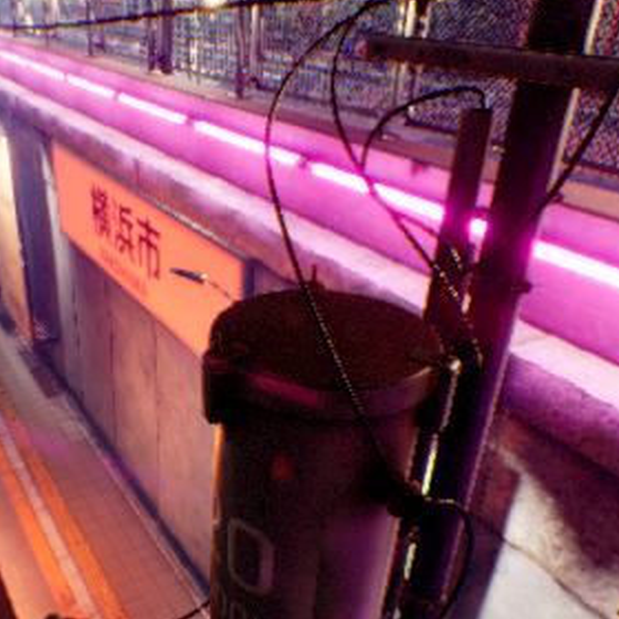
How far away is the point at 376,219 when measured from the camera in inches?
252

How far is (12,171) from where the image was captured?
43.5 feet

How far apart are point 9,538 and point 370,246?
8.46m

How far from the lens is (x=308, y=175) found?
23.3 feet

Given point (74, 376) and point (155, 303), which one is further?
point (74, 376)

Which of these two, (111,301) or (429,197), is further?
(111,301)

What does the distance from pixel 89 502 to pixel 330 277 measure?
26.9ft

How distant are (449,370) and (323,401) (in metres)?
0.46

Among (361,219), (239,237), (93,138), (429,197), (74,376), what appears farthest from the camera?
(74,376)

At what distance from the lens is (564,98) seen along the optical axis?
2.83 metres

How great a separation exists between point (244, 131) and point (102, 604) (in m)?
7.13

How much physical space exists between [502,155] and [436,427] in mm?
1081

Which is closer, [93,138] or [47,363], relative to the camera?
[93,138]

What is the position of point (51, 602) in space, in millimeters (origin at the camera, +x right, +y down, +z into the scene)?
(-3963, 4528, 9902)

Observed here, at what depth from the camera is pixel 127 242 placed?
33.3ft

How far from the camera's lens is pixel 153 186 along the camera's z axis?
8.87 meters

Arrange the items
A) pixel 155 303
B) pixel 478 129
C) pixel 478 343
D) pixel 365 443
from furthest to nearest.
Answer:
1. pixel 155 303
2. pixel 478 343
3. pixel 478 129
4. pixel 365 443

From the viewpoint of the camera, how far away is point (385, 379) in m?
2.42

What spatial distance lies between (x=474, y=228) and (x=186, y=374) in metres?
5.33

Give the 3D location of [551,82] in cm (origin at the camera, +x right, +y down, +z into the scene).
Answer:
(75, -71, 263)

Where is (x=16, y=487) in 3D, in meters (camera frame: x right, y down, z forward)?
(-5.54, 3.36, 12.30)

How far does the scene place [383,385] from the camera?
2388mm

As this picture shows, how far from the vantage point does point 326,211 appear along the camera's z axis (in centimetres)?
696
